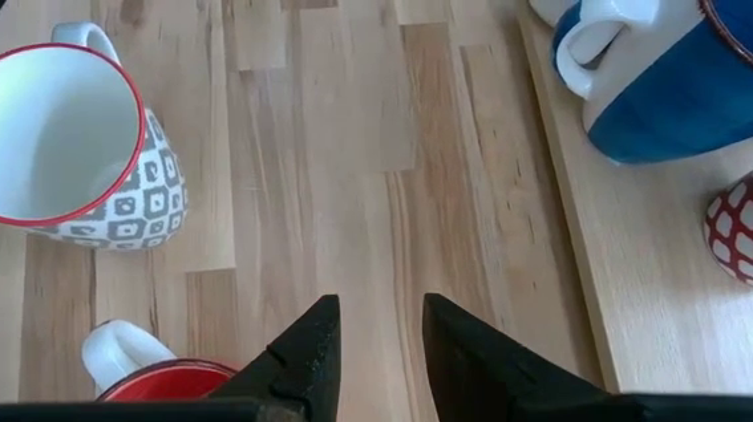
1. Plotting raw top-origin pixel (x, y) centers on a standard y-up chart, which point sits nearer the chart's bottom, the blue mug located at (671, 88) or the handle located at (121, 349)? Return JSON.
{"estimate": "the blue mug"}
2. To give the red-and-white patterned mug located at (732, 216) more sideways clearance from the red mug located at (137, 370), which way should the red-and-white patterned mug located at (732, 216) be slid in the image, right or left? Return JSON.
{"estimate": "right"}
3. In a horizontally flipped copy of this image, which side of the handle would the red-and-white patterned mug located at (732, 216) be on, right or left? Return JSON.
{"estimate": "left"}
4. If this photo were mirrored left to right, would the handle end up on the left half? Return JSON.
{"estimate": "no"}
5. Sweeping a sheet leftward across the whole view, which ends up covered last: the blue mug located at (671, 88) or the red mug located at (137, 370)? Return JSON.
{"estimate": "the red mug"}
